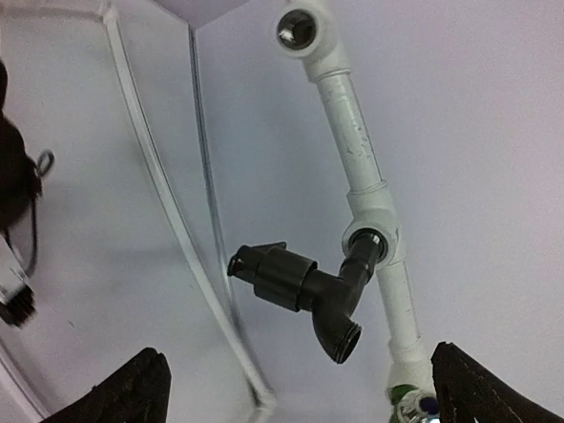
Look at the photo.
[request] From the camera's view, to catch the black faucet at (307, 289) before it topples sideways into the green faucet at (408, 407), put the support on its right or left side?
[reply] Right.
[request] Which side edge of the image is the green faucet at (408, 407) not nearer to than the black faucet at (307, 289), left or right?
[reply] Left.
